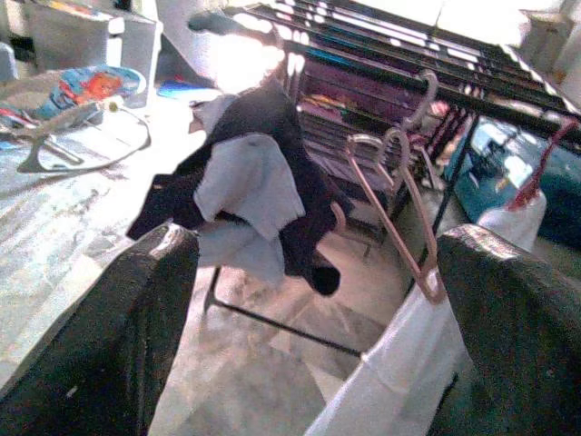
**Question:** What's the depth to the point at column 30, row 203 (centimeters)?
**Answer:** 128.1cm

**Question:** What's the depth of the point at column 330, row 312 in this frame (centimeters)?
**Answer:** 122.7cm

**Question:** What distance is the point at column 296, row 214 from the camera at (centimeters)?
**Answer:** 43.0cm

